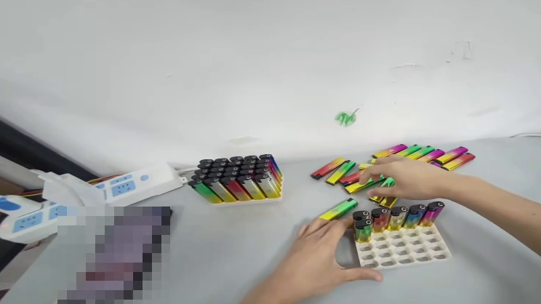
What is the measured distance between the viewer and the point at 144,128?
532mm

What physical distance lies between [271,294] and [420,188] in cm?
23.0

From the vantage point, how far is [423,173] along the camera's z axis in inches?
9.61

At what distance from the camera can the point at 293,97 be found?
414 millimetres

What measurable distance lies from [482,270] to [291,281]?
23.1cm

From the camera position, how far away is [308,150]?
453 millimetres

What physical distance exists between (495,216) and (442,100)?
280mm

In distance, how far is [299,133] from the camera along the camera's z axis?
0.44 m

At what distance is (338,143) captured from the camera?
0.44m

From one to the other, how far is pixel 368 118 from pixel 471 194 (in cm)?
25.1

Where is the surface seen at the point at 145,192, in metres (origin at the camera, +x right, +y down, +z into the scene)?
(-0.203, 0.097, 0.477)

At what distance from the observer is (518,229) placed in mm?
157

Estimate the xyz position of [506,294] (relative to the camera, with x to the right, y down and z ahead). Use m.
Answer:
(0.255, 0.209, 0.168)

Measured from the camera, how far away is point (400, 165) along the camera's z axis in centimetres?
27.5

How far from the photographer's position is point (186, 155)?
52.5 centimetres

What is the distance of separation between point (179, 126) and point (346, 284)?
0.44m

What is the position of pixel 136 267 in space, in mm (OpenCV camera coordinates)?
(-188, 227, 390)
